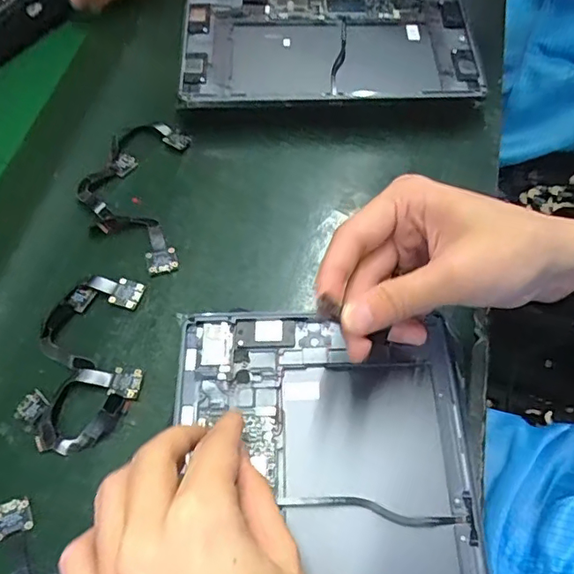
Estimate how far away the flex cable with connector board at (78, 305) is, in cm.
35.8
